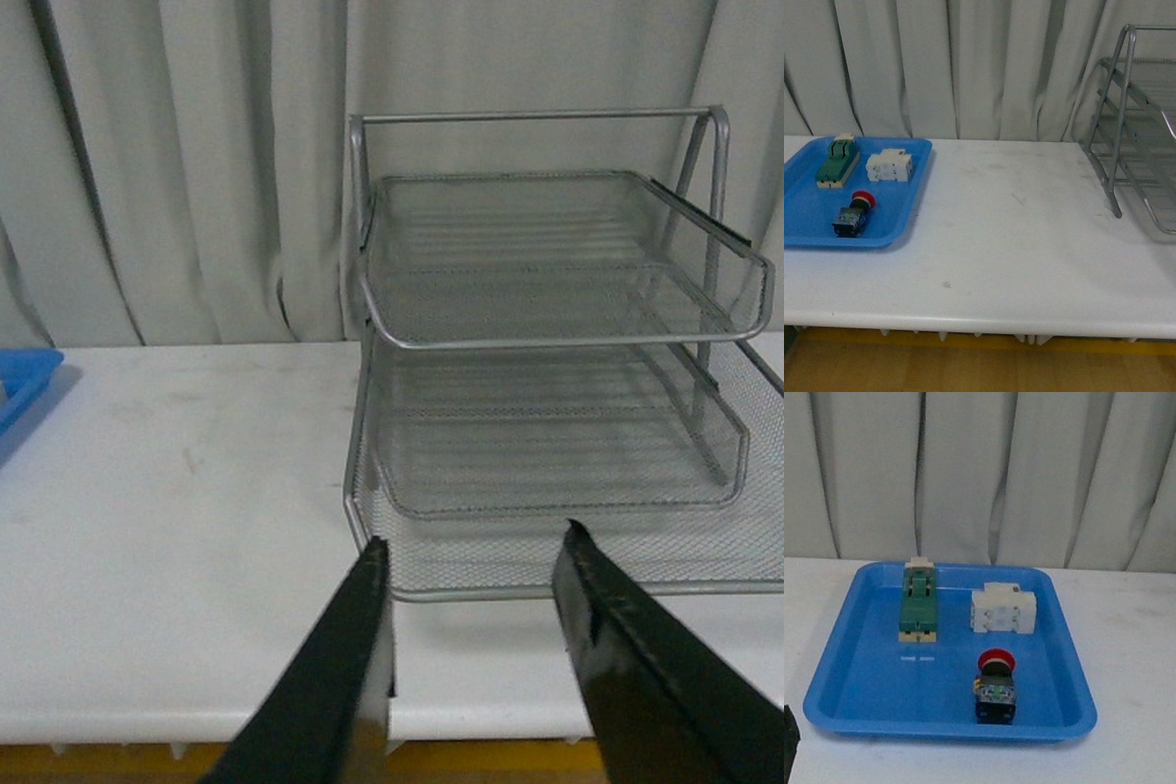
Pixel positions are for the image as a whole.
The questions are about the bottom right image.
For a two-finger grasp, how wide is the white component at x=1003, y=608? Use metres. Approximately 0.077 metres.
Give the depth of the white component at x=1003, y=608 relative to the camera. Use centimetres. Approximately 59.2 centimetres.
